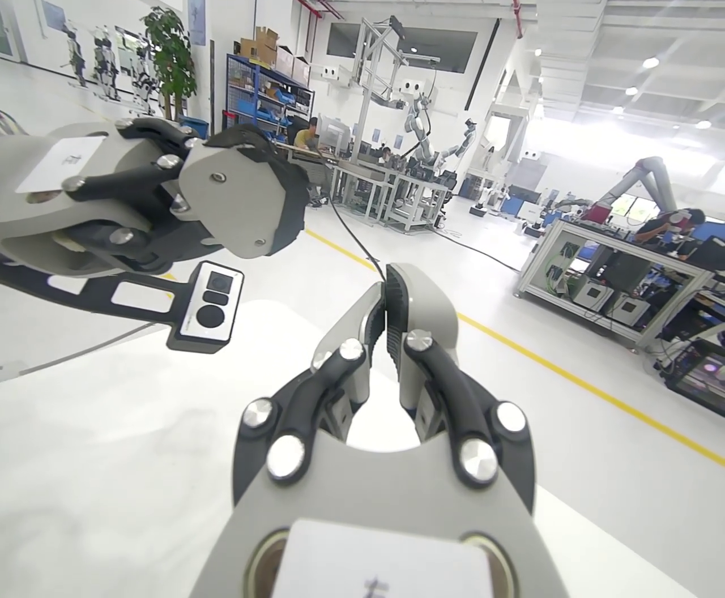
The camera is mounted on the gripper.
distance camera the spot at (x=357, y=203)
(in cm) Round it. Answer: Roughly 417cm.
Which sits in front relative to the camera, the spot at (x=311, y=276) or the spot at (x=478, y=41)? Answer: The spot at (x=311, y=276).
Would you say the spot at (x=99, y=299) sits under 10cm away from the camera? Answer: No.
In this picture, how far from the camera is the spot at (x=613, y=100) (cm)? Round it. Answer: Roughly 490cm.
